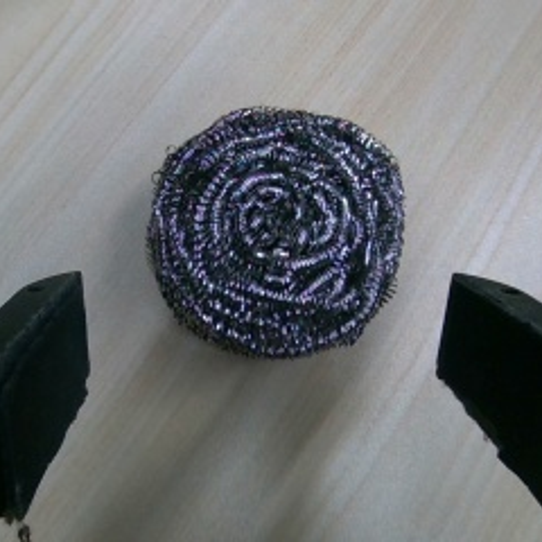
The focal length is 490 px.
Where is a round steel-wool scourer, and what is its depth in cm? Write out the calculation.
Location: (276, 226)
Edges: (147, 232), (400, 232)
Apparent span = 400 - 147 = 253 px
Physical span ≈ 5.4 cm
Depth = focal length * physical span / apparent span = 490 * 5.4 / 253 = 10.5 cm
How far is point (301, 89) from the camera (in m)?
0.15
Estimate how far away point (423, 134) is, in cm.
14.8
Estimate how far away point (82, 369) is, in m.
0.09
